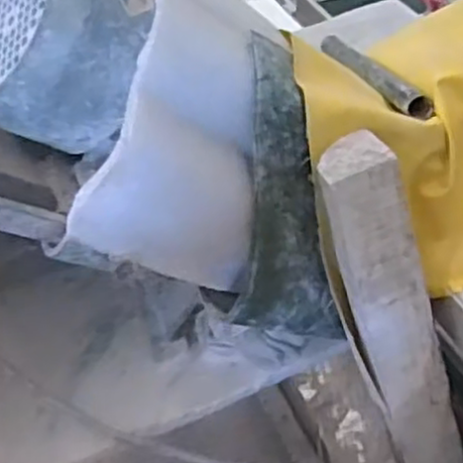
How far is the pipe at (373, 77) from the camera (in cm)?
79.3
